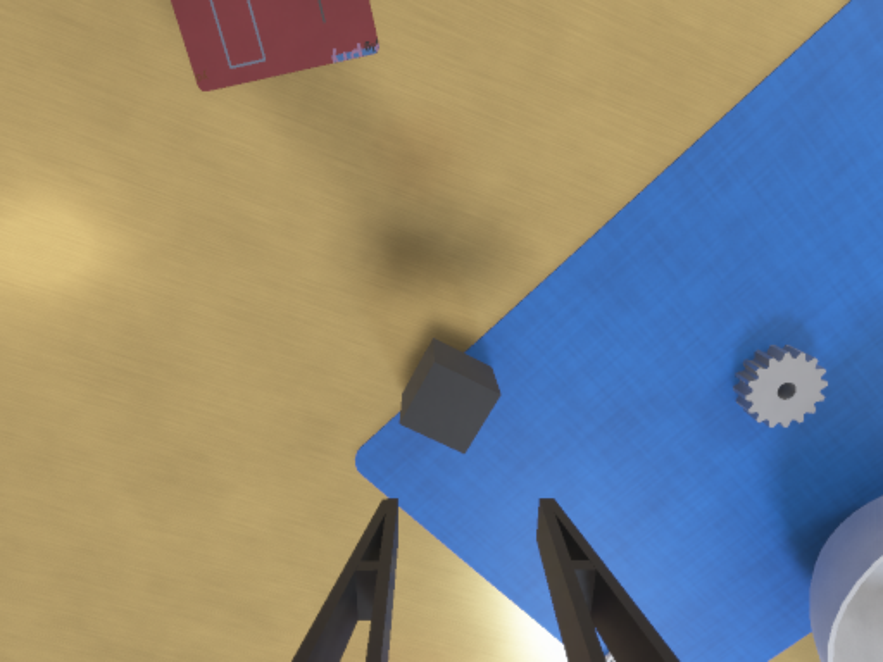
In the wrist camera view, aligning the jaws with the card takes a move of 0.082m to the left and 0.144m up.
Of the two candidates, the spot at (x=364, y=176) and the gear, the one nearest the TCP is the spot at (x=364, y=176).
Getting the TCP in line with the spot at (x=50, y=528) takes 0.235m to the left and 0.116m down.
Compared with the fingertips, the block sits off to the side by 0.002m to the left.
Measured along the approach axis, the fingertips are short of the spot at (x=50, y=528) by 0.147m.
